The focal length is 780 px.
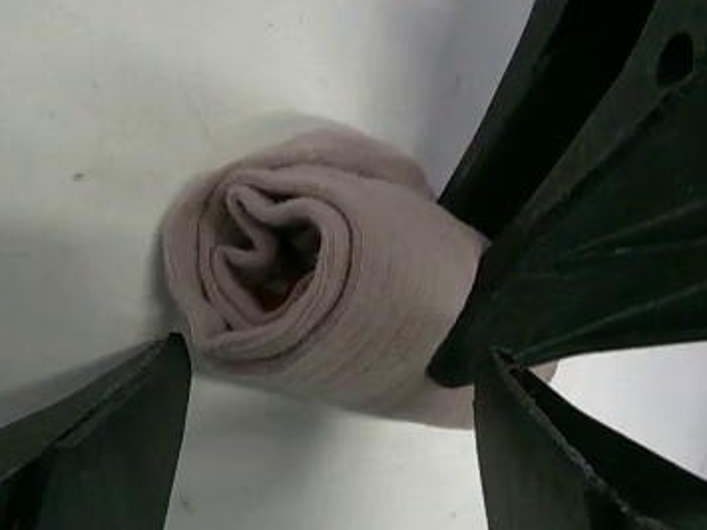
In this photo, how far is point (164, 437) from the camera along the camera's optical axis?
0.437ft

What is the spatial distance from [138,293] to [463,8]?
121mm

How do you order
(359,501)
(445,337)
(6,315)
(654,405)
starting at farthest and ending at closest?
(654,405)
(359,501)
(445,337)
(6,315)

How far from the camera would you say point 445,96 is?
0.686 ft

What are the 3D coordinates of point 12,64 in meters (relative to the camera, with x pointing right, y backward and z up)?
(-0.054, -0.124, 0.032)

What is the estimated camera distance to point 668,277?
15.7cm

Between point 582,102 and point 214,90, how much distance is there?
77 millimetres

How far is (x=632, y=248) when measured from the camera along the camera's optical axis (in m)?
0.146

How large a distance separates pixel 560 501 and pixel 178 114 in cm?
10.0

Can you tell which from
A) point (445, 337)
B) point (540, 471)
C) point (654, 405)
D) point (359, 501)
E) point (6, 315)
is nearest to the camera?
point (540, 471)

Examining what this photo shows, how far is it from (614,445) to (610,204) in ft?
0.194

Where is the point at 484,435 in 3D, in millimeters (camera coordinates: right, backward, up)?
(23, -135, -29)

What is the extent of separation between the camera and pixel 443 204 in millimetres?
176

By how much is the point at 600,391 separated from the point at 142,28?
9.31 inches

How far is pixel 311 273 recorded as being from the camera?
0.139 m

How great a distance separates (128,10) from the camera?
0.138m

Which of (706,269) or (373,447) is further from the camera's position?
(373,447)

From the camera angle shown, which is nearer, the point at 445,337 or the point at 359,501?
the point at 445,337

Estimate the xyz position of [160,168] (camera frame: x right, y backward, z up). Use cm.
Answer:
(-3.6, -14.6, 1.8)

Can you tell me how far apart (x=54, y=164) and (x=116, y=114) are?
0.015 meters

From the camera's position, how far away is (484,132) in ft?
0.552

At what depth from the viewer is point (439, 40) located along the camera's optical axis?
0.205m

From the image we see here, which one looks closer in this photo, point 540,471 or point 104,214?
point 540,471
